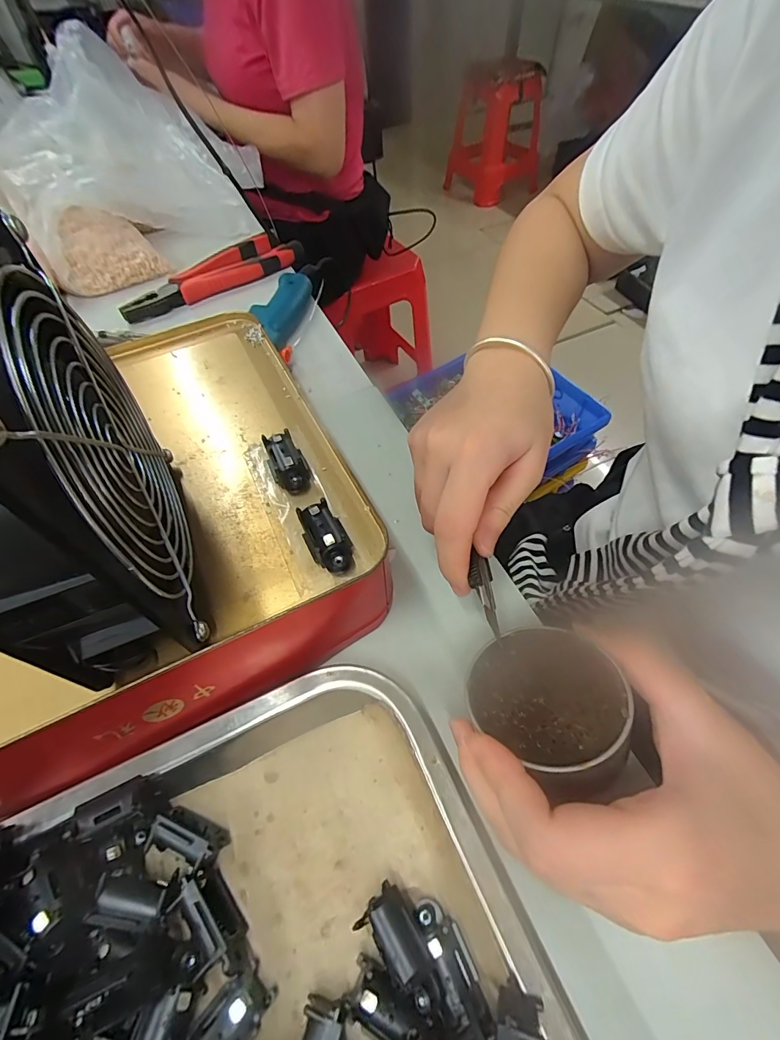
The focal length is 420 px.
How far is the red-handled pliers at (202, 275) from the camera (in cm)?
44.3
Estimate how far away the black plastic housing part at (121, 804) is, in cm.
17.6
